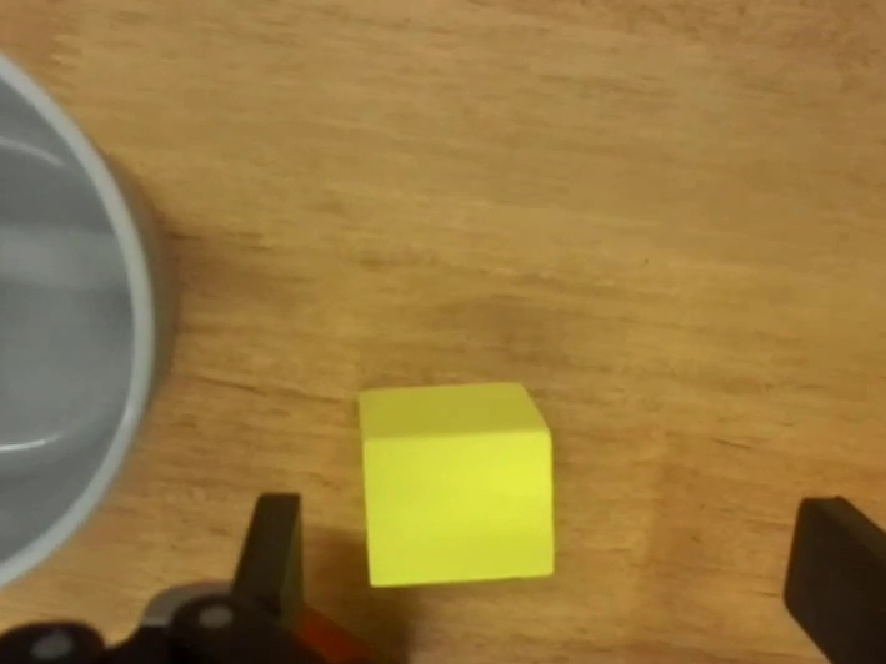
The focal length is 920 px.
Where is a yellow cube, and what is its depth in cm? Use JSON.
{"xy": [454, 438], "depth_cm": 16.0}
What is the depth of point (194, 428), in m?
0.189
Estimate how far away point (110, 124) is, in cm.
17.8
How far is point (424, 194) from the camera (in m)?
0.183
